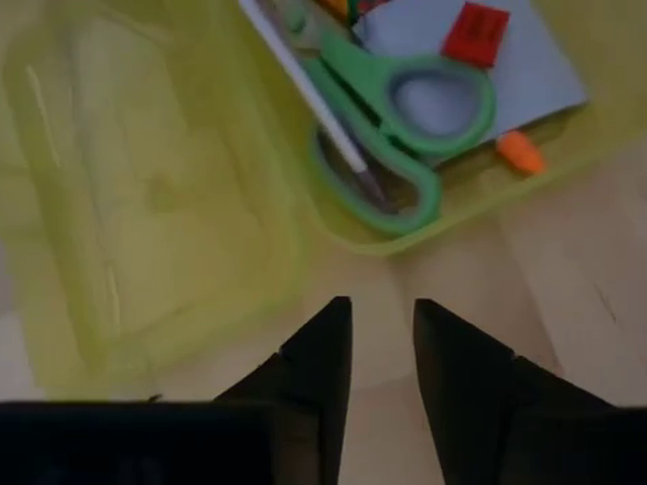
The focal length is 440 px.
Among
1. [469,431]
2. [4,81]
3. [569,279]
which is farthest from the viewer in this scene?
[4,81]

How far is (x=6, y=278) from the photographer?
9.18 inches

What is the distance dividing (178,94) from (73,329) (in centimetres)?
12.8

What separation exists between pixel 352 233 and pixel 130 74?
0.152 m

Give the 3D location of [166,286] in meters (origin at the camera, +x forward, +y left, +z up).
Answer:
(0.211, 0.074, -0.021)

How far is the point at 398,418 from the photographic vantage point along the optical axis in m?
0.177

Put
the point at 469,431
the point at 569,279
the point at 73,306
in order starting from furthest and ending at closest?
1. the point at 73,306
2. the point at 569,279
3. the point at 469,431

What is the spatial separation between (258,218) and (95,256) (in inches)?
3.40

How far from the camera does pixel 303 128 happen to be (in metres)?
0.203

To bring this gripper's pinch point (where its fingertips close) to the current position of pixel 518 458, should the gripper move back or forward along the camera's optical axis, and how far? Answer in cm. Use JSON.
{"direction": "back", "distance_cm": 5.4}

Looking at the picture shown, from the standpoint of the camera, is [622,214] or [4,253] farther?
[4,253]

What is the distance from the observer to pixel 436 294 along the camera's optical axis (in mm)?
183

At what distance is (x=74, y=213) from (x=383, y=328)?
0.549 feet

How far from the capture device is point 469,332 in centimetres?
8.3

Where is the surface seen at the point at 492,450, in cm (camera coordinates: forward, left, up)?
(6.2, -2.5, -3.0)

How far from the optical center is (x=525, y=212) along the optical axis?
0.594 ft

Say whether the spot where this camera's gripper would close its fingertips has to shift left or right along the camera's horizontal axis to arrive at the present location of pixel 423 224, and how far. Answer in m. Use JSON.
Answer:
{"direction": "right", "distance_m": 0.024}

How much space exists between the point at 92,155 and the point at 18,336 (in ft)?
0.321

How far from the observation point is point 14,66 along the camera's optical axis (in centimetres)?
25.8

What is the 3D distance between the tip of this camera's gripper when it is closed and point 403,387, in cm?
8.2

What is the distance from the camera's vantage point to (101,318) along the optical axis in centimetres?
21.5

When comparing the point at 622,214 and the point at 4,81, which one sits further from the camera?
the point at 4,81

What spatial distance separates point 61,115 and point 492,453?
26.7cm

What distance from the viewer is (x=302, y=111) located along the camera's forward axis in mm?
205

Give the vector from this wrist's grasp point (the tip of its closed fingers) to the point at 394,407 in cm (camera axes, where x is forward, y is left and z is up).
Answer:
(6.9, -1.3, -4.8)

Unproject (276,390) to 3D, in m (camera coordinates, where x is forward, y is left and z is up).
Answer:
(0.063, 0.007, -0.021)
